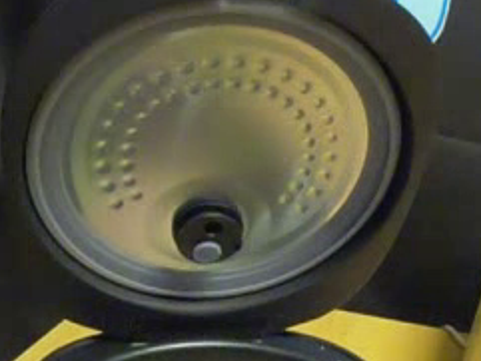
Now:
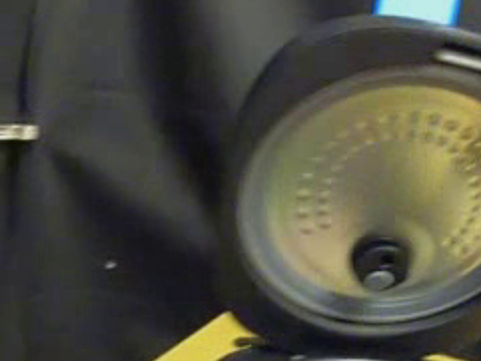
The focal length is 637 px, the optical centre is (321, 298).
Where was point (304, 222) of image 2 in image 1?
[110, 195]
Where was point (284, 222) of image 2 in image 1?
[88, 198]
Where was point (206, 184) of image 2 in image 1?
hidden
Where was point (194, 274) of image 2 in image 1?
hidden
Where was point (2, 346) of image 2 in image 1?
out of view
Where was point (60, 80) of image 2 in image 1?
out of view
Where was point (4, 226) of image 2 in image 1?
out of view
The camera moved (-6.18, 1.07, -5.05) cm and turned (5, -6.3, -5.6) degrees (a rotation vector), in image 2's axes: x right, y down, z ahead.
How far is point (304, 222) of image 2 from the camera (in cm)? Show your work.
In image 1: (110, 195)
Lens distortion: too large to triangulate
Depth ≈ 40.3 cm
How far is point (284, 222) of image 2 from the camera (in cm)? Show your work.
In image 1: (88, 198)
Lens distortion: too large to triangulate
Depth ≈ 39.9 cm
